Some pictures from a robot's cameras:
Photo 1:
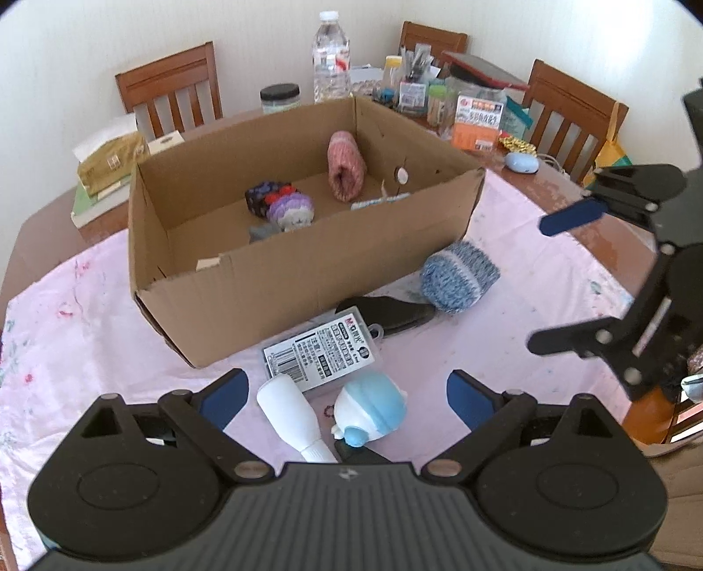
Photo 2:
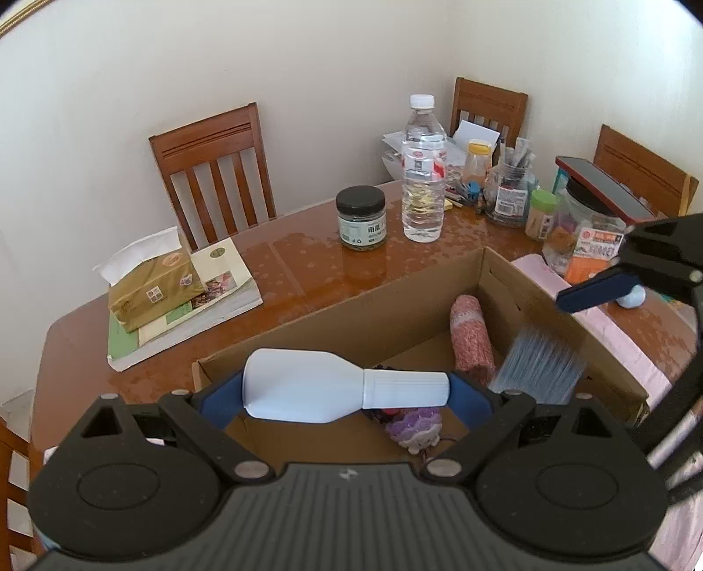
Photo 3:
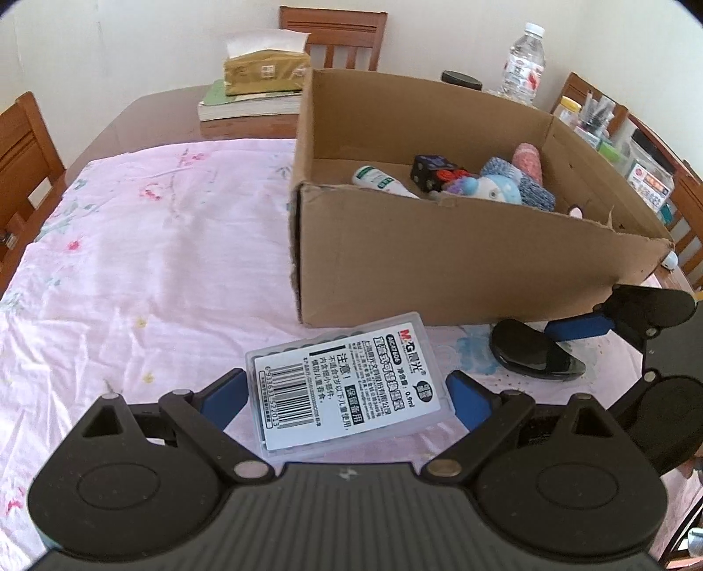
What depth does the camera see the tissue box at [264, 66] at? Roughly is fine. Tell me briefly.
That's 38cm.
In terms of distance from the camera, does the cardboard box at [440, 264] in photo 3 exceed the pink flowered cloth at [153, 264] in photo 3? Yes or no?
No
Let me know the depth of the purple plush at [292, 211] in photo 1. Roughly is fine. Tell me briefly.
Maybe 33cm.
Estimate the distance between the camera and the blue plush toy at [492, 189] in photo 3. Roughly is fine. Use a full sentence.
The camera is 23cm from the blue plush toy at [492, 189] in photo 3.
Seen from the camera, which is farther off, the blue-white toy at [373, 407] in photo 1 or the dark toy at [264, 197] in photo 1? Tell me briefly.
The dark toy is deeper.
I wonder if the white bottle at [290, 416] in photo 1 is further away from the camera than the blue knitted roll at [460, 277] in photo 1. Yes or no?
No
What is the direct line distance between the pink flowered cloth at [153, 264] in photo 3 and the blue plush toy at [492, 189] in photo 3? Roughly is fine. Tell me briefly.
I get 27cm.
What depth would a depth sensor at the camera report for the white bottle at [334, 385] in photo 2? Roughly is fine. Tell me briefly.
Roughly 13cm.
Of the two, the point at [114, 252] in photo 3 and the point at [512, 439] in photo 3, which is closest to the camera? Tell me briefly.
The point at [512, 439] in photo 3, it seems.
